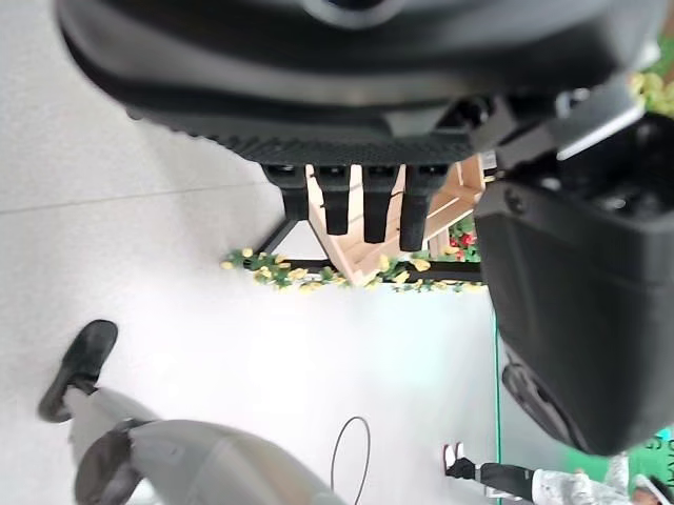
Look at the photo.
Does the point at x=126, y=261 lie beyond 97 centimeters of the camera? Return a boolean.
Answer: false
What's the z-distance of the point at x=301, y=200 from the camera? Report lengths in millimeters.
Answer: It's 141 millimeters away.
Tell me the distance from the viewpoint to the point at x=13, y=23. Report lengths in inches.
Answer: The point at x=13, y=23 sits about 19.8 inches away.
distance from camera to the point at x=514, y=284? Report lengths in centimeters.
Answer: About 7.3 centimeters.
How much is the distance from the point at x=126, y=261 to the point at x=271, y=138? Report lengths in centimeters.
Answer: Best guess: 73.9 centimeters.
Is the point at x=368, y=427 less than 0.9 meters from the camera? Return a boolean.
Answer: false
